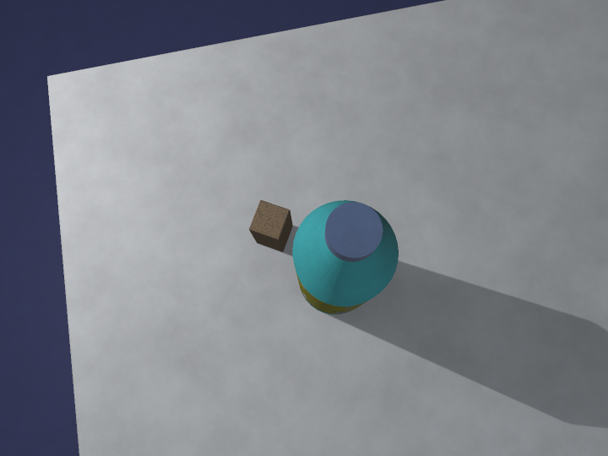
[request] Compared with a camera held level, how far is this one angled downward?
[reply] approx. 77 degrees
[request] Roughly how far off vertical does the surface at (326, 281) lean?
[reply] approx. 28 degrees
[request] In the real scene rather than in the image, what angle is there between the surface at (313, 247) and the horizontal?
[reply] approx. 62 degrees
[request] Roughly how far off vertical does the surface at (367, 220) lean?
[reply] approx. 90 degrees
